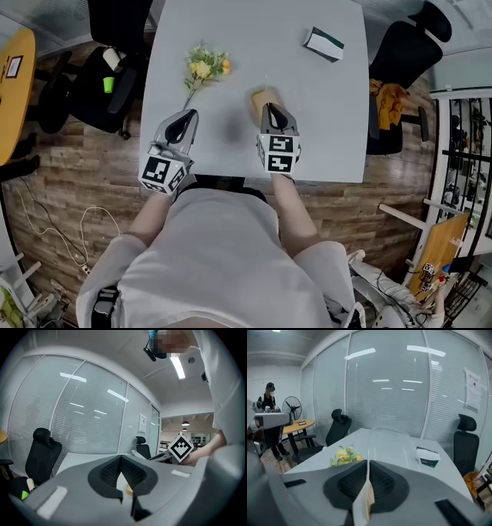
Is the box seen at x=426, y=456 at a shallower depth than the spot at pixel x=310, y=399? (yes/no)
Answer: Yes
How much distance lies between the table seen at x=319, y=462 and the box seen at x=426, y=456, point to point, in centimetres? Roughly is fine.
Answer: 65
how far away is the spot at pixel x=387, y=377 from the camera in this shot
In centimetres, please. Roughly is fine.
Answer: 68
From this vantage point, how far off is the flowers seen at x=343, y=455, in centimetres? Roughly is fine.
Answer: 33
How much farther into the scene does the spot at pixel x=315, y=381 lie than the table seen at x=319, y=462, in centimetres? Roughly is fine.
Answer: 79
